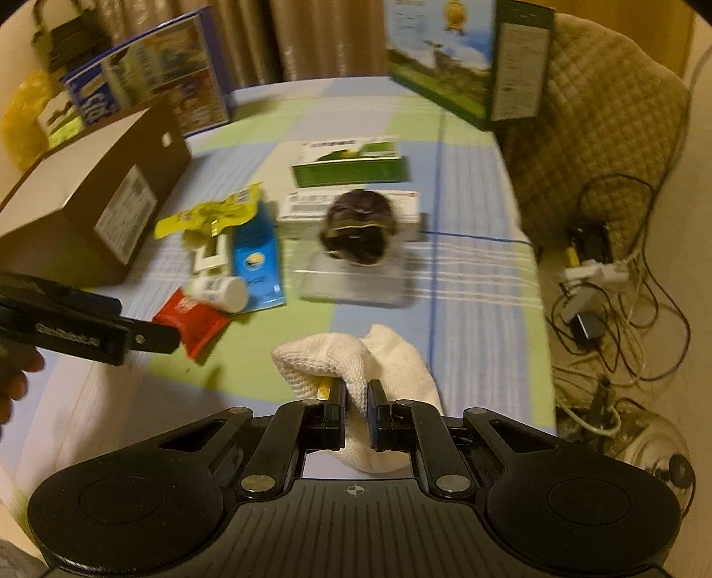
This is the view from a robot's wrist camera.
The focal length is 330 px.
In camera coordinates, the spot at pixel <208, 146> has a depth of 46 centimetres.
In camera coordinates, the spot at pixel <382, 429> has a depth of 9 centimetres.
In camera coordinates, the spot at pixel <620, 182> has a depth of 51 centimetres.
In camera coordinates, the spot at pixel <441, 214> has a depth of 31 centimetres.
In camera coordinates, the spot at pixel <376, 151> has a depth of 33 centimetres.
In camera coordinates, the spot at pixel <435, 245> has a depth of 29 centimetres.
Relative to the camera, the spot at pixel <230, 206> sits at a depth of 30 centimetres.
